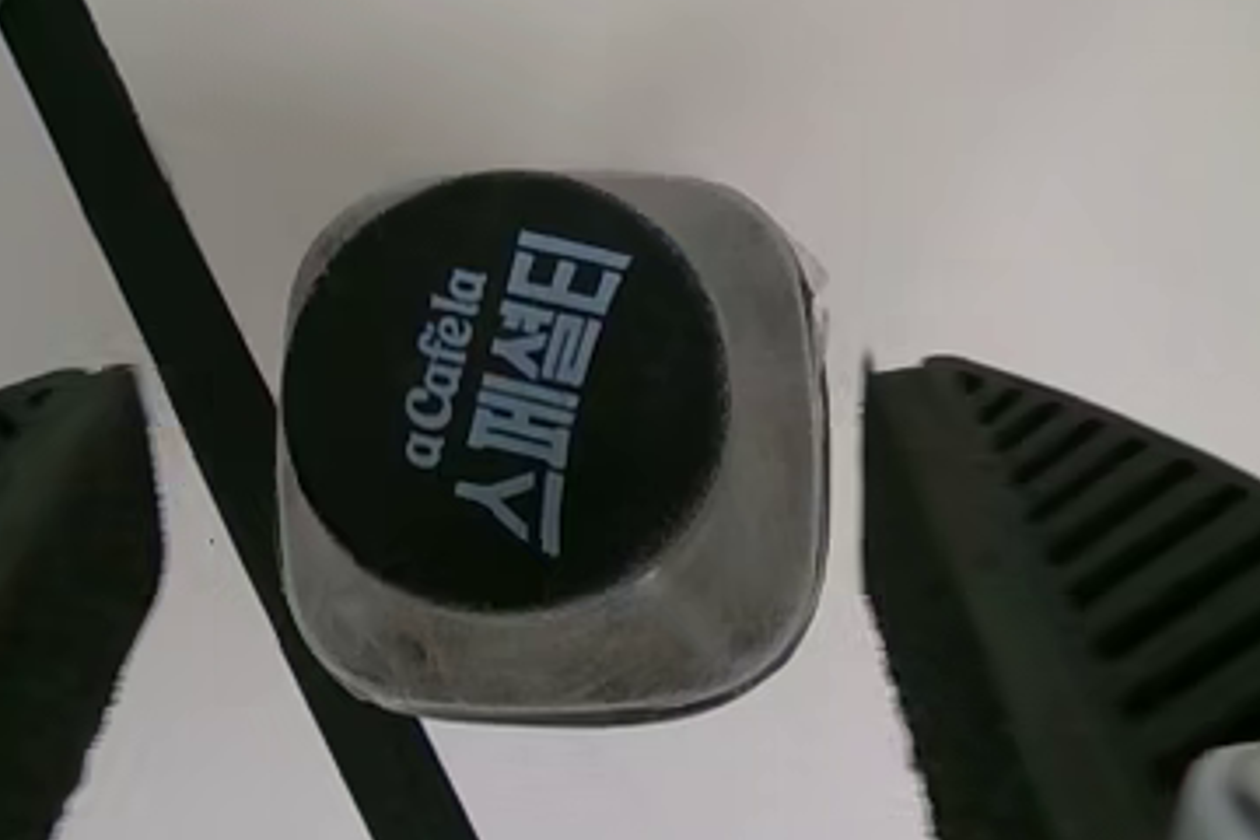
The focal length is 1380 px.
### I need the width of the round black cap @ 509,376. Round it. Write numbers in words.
four centimetres

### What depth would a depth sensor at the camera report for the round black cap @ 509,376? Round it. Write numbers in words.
twelve centimetres

